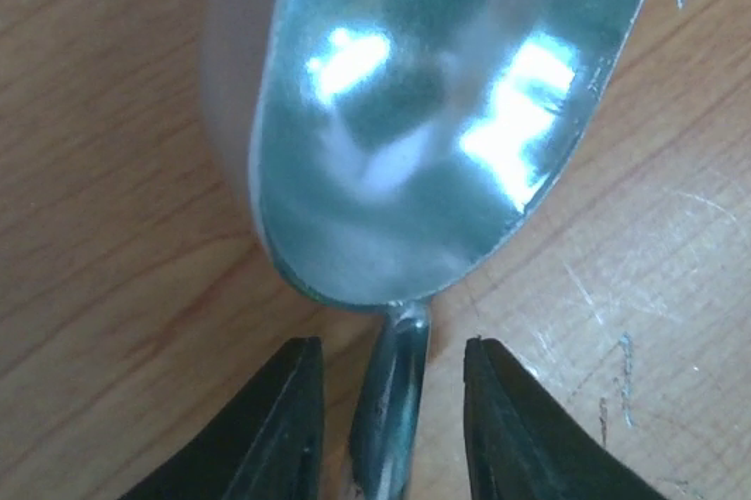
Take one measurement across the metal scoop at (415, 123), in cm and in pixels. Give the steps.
Physical size ≈ 7.0 cm
Opposite edges: (206, 35), (552, 181)
Apparent size = √((552 − 206)² + (181 − 35)²) = 376 px
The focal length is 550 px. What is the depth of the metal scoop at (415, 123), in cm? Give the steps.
Depth = focal length × physical size ÷ apparent size = 550 × 7.0 ÷ 376 = 10.2 cm
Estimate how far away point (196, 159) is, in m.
0.096
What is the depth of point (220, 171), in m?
0.097
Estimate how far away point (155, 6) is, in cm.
9.3
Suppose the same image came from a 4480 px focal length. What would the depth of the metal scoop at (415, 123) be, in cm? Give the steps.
Depth = focal length × physical size ÷ apparent size = 4480 × 7.0 ÷ 376 = 83.4 cm
